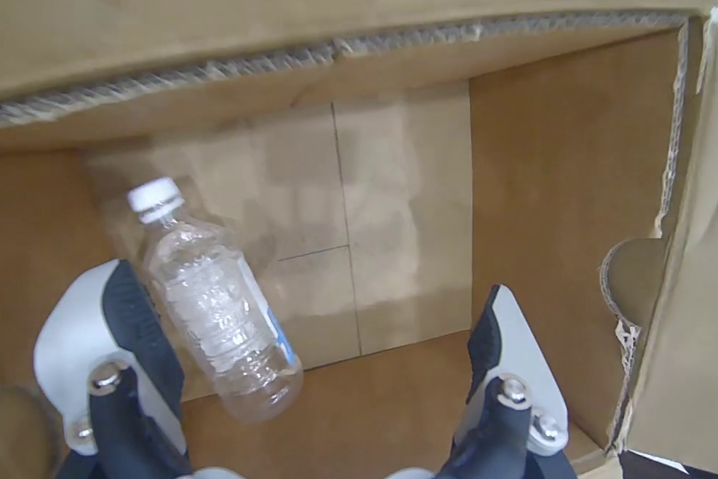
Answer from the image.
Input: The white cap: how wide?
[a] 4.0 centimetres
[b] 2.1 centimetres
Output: b
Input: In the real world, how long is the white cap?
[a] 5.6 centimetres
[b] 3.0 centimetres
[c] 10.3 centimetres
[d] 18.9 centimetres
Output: b
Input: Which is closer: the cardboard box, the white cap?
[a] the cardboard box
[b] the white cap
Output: b
